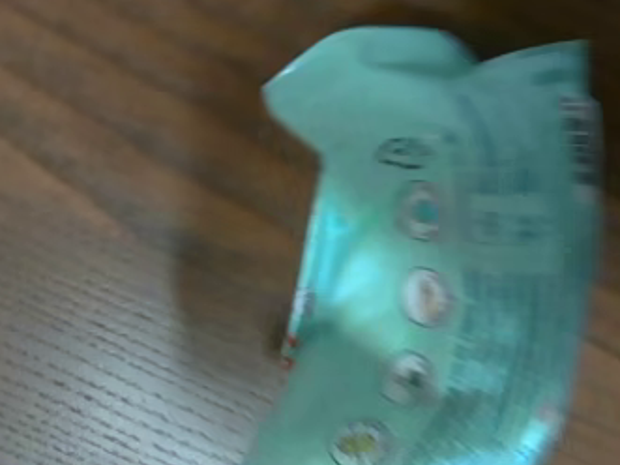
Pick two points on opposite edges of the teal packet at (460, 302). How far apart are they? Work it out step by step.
Physical span ≈ 6.3 cm
Edge pixels: (298, 285), (583, 316)
Apparent span = √((583 - 298)² + (316 - 285)²) = 287 px
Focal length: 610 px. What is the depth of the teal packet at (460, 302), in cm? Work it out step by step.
Distance = focal length × physical span / apparent span = 610 × 6.3 / 287 = 13.4 cm
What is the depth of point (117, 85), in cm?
15.3
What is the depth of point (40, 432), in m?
0.169
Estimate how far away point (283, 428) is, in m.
0.134
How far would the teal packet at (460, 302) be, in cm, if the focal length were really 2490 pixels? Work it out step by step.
Distance = focal length × physical span / apparent span = 2490 × 6.3 / 287 = 54.7 cm
